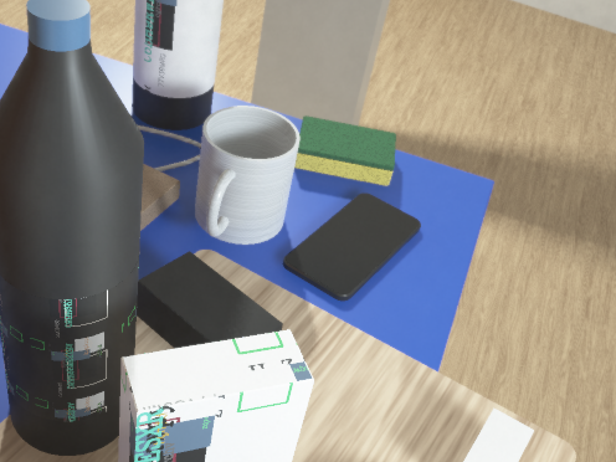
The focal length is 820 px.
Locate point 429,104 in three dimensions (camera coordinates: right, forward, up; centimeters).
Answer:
(38.6, 270.1, 40.4)

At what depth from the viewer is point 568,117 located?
2782 millimetres

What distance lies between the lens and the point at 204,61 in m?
0.836

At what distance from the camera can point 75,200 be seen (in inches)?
16.19

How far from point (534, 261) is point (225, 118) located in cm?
157.9

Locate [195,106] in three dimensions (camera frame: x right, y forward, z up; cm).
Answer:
(-11.9, 86.5, 13.2)

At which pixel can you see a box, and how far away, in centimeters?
(198, 306), 62.7 centimeters

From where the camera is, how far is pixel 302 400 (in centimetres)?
43.8

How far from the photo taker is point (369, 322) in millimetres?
704

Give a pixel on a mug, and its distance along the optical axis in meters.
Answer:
(245, 178), 0.703 meters

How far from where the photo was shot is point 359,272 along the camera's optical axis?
0.738 meters

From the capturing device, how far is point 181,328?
0.621 metres

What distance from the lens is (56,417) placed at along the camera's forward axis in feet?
1.717
